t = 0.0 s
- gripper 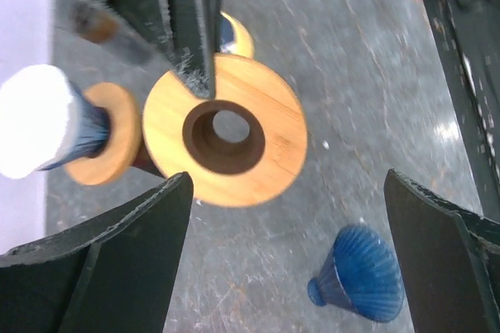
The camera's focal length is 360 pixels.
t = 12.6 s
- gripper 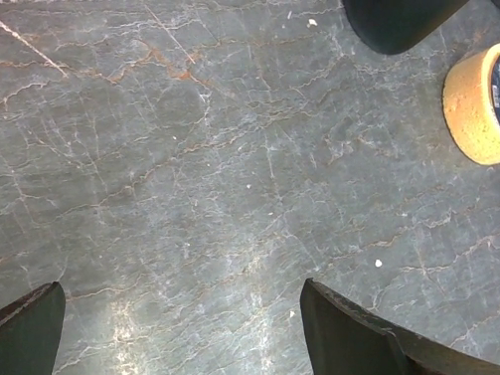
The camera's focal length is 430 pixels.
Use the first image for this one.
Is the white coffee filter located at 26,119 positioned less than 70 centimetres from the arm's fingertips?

Yes.

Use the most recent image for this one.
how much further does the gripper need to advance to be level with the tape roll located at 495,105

Around 25.1 centimetres forward.

